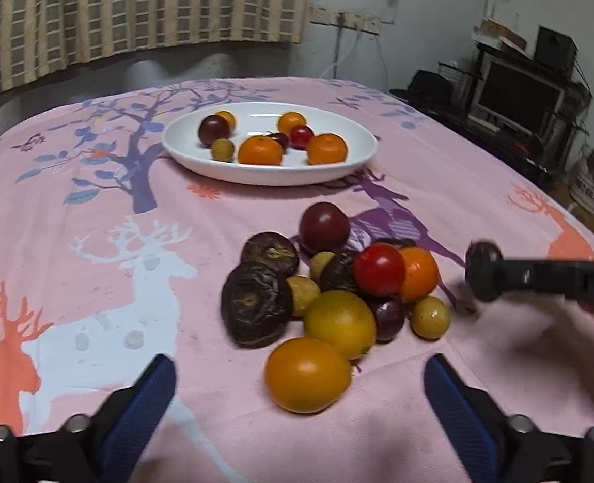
**Question:** Find out if the surface at [485, 440] is farther than 30 mm from the camera
1) Yes
2) No
**Answer:** 1

**Question:** What's the distance to the surface at [322, 123] from the camera position?
1) 445 mm
2) 153 mm
3) 760 mm
4) 261 mm
**Answer:** 1

**Question:** Tell me how far into the scene the surface at [67, 340] sits, measured from the camera.
1) 308 mm
2) 152 mm
**Answer:** 2

**Question:** Taking 580 mm as the threshold, is the surface at [562, 236] beyond it from the camera?
1) Yes
2) No
**Answer:** 2

**Question:** What distance separates the surface at [120, 259] from the camera?
1) 361 mm
2) 214 mm
**Answer:** 2

**Question:** Depth estimate for the surface at [434, 331], please.
1) 455 mm
2) 178 mm
3) 284 mm
**Answer:** 2

